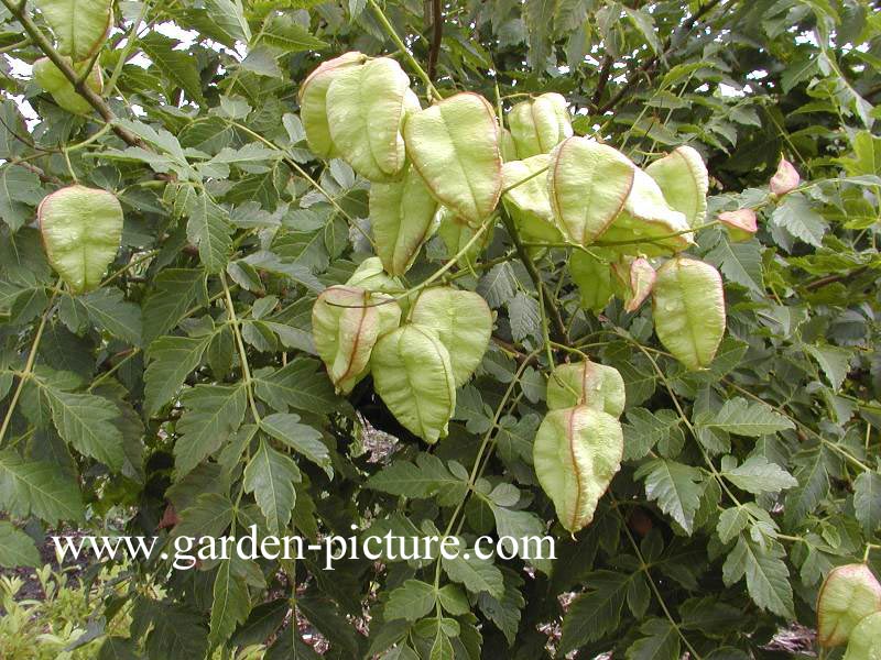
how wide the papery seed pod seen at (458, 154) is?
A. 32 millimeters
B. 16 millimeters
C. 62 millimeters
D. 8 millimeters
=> A
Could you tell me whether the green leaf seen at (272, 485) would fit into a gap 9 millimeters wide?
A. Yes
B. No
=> B
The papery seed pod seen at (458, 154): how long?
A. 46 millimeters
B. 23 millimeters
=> A
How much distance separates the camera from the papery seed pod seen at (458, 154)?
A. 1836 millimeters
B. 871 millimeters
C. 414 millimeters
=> C
